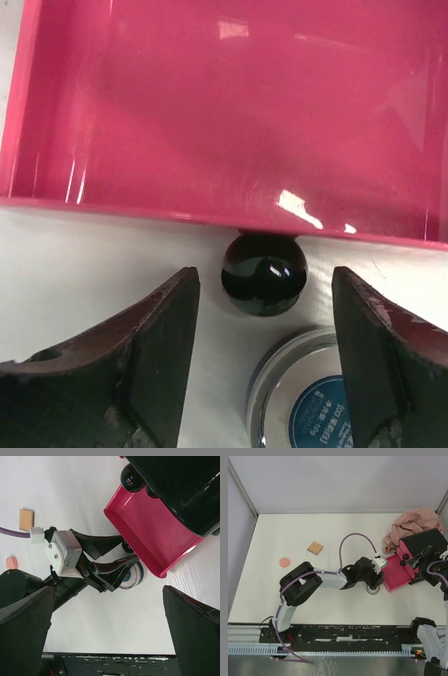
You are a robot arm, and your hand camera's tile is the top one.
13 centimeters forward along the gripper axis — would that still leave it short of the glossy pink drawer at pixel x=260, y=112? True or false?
false
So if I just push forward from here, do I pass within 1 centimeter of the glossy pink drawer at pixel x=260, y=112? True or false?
false
